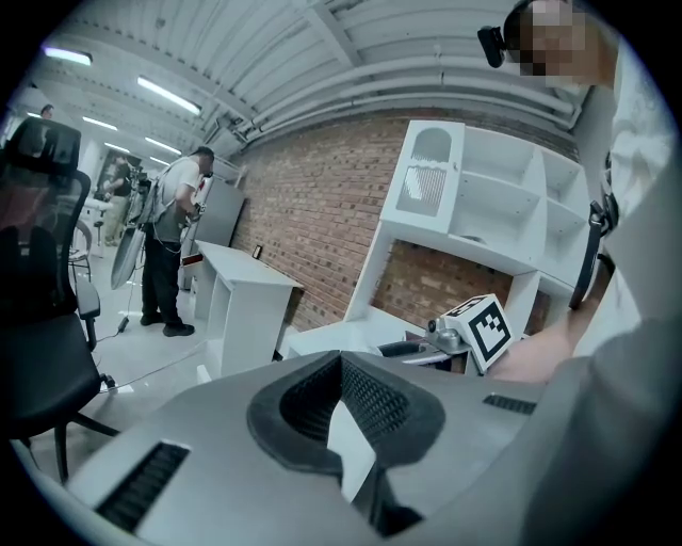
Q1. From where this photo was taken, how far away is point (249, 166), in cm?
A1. The depth is 228.1 cm.

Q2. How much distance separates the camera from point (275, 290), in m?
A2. It's roughly 1.072 m from the lens.

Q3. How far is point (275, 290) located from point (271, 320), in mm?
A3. About 244 mm apart.

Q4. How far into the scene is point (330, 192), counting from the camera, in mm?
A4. I'd estimate 1299 mm.

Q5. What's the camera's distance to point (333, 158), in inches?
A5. Maybe 53.1 in.

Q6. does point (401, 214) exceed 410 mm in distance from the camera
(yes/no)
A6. yes

